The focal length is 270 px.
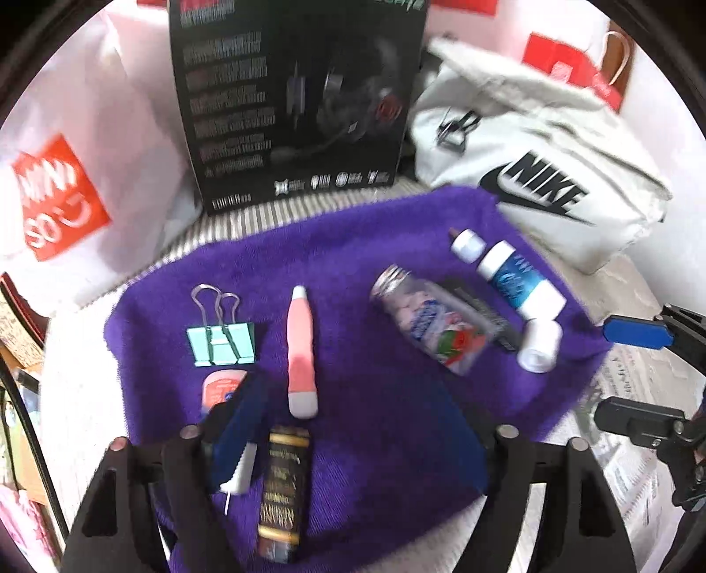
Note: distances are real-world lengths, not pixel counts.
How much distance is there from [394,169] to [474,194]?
3.70 inches

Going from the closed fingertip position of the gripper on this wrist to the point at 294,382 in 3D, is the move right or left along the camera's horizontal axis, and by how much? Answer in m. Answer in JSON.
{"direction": "left", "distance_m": 0.032}

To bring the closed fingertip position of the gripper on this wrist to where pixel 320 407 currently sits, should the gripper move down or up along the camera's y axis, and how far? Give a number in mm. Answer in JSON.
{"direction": "down", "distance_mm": 26}

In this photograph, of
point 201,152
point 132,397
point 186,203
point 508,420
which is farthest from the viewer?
point 186,203

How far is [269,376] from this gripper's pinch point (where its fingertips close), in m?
0.058

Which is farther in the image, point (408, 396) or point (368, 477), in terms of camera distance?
point (408, 396)

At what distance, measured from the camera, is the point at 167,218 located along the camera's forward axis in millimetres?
199

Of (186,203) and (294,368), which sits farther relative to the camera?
(186,203)

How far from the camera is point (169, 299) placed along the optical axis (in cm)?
16.3

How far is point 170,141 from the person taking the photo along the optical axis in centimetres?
16.0

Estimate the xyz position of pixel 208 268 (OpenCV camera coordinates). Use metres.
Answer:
(-0.100, -0.027, 0.174)

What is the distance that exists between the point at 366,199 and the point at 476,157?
0.131 metres

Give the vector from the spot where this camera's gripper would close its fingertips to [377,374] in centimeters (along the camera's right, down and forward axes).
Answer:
(1.8, 0.9, 3.6)

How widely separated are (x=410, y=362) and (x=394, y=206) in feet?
0.425

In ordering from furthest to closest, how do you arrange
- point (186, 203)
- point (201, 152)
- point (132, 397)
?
point (186, 203), point (201, 152), point (132, 397)

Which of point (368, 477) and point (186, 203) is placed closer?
point (368, 477)

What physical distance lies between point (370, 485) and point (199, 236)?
253mm

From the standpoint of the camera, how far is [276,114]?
18.1 centimetres

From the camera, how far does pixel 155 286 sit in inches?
6.20

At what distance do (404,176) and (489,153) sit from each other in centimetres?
11.8

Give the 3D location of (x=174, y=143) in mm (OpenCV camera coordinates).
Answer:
(-150, -140, 165)

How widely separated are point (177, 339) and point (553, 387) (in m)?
0.285

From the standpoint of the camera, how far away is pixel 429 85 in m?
0.191

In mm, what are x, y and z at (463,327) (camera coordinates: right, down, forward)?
(68, 13, 152)

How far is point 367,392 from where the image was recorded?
16.0cm

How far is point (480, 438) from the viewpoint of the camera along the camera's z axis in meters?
0.068

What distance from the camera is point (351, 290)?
0.655 ft
